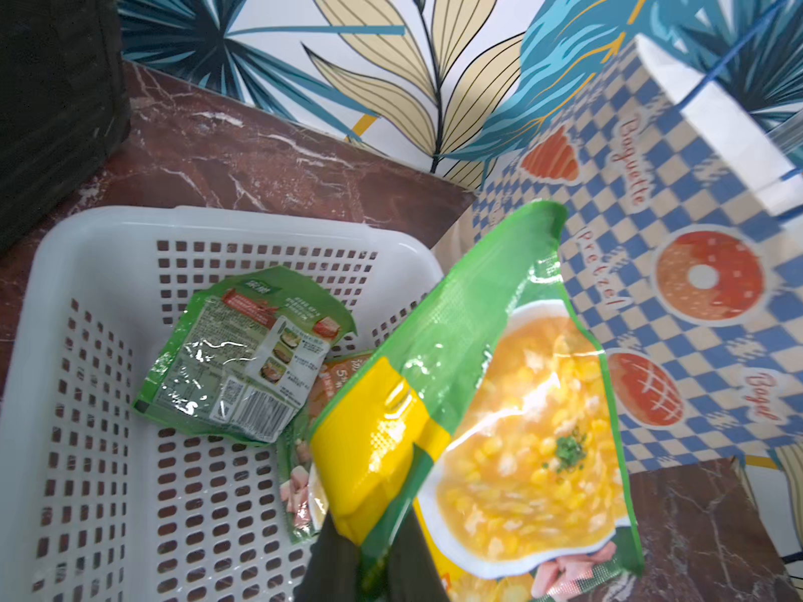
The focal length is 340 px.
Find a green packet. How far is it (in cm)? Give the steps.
Pixel: (230, 379)
Endpoints: (179, 319), (308, 393)
Size in the image = √((308 − 179)² + (393 − 319)²) = 149 px
Actual size ≈ 10.8 cm
Distance = focal length × actual size / size in the image = 340 × 10.8 / 149 = 24.6 cm
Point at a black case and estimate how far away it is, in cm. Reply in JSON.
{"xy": [9, 97], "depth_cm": 20.0}
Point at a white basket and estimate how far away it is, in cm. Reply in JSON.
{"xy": [126, 510], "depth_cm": 20.4}
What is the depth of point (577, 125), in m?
0.242
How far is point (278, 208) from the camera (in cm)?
38.8
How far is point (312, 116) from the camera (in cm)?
49.7
